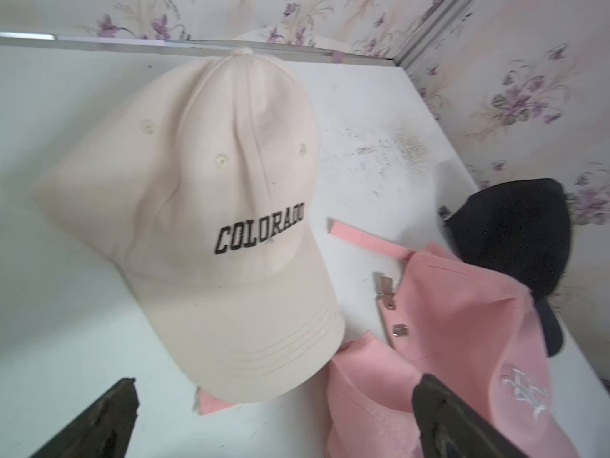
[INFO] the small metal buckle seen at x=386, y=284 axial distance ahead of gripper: 195 mm
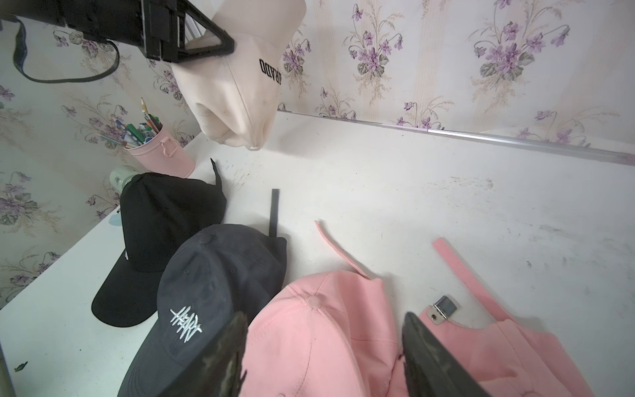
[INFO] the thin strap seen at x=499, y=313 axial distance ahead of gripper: 116 mm
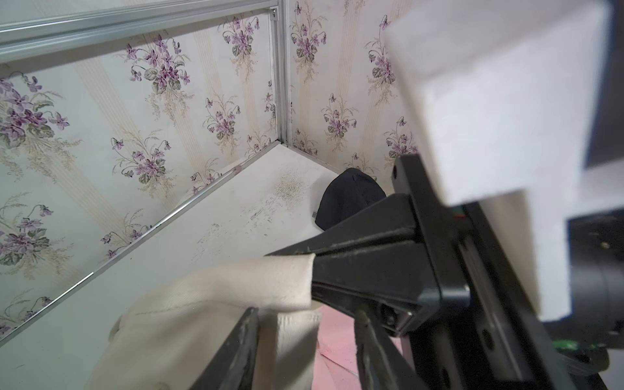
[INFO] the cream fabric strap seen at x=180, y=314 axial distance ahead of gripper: 6 mm
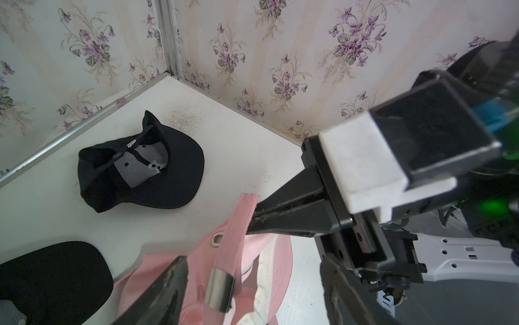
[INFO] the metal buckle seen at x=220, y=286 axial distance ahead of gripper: 7 mm
